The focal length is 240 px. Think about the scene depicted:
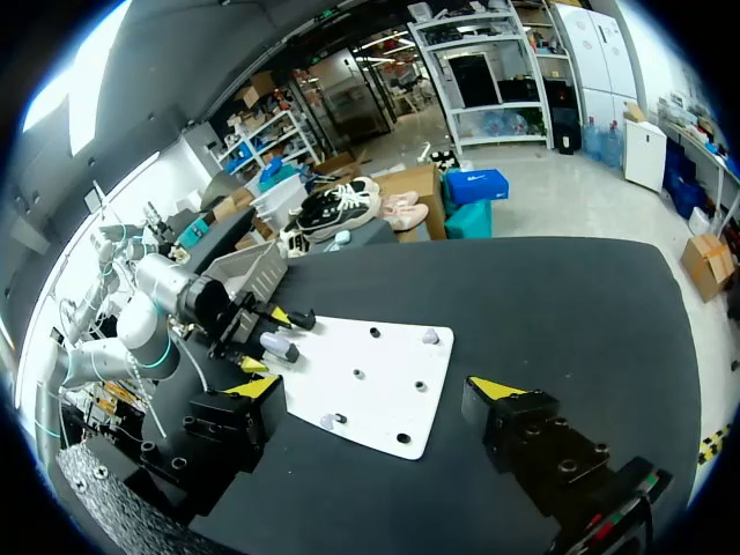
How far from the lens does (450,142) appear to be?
9.309 ft

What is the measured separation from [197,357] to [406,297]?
54.2cm

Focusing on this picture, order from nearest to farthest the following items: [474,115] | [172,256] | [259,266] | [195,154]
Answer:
[259,266] < [172,256] < [474,115] < [195,154]

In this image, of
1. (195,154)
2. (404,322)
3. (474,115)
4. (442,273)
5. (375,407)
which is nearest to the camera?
(375,407)

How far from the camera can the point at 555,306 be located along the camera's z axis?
24.3 centimetres

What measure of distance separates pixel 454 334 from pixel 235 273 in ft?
2.211

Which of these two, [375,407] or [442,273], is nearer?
[375,407]

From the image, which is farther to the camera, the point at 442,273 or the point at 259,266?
the point at 259,266

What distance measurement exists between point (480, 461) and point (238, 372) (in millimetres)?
417

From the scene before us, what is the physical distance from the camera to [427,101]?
4.023m

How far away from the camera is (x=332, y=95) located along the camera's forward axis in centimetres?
376.7

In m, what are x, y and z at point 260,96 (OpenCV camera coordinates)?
(-1.652, -2.803, 2.398)

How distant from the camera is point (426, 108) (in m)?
4.158

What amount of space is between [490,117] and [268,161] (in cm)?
344.3

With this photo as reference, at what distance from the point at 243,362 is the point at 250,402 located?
29.0 centimetres

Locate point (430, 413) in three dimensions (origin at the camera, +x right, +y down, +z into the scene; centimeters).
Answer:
(5.7, 12.7, 22.5)

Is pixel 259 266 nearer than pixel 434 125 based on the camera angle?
Yes

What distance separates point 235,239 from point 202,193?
12.987ft

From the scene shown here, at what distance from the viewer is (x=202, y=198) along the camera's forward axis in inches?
126.31

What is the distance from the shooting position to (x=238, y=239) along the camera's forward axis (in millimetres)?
1328

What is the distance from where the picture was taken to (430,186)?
1059 mm

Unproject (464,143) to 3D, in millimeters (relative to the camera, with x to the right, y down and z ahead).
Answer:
(1079, -1775, 2431)

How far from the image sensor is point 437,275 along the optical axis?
0.359 meters
